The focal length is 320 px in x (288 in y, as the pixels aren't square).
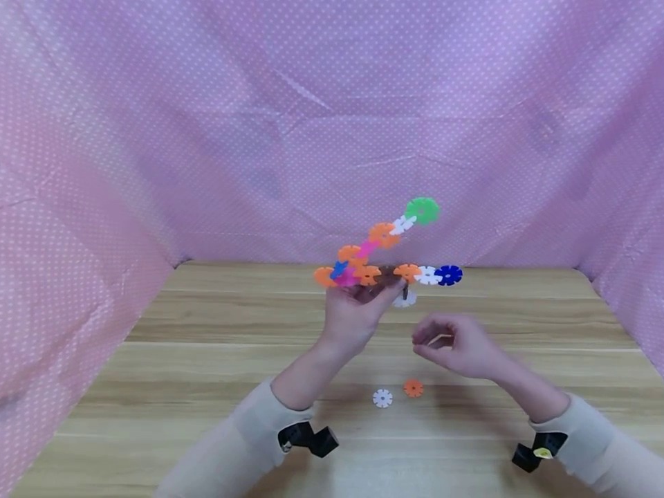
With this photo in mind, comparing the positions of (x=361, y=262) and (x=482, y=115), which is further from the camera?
(x=482, y=115)

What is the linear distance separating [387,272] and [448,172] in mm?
331

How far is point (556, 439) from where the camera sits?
34.1 cm

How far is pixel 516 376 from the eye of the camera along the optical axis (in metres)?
0.363

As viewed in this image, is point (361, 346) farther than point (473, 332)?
No

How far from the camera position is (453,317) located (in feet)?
1.418

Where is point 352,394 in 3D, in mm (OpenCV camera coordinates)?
(35, 273, 541)

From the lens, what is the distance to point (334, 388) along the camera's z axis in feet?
1.828

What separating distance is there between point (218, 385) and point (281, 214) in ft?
1.245

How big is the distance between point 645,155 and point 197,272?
97.0 centimetres

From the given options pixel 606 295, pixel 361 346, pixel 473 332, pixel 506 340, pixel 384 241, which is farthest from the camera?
pixel 606 295

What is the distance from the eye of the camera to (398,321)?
67.5cm

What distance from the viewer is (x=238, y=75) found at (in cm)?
54.7

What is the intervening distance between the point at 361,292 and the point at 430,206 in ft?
0.521

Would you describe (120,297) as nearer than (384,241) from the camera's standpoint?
No

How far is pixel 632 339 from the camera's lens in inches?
22.33

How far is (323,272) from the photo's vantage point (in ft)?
1.194

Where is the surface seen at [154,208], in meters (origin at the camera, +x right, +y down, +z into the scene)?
(-0.373, -0.095, 0.745)

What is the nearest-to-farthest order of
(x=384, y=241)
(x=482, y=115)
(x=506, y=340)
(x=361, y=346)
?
(x=384, y=241) < (x=361, y=346) < (x=482, y=115) < (x=506, y=340)

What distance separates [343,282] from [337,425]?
0.976ft

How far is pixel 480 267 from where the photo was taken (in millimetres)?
765

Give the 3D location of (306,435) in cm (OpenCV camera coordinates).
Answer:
(-2.7, 22.9, 36.2)

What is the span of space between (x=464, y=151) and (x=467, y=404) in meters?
0.480
